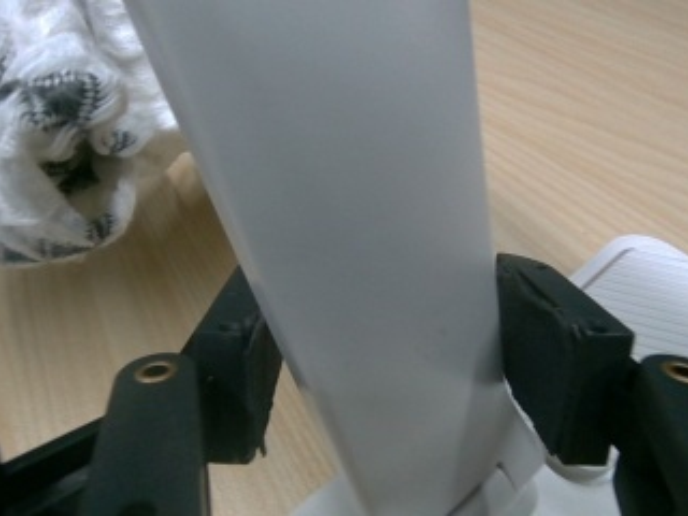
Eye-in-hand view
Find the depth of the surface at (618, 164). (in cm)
22.3 centimetres
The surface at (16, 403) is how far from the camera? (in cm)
15.7 centimetres
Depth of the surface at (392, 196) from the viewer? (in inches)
2.4 inches
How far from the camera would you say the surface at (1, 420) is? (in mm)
154 millimetres
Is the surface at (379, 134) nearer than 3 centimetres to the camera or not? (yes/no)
no
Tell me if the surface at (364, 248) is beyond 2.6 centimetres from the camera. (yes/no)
yes
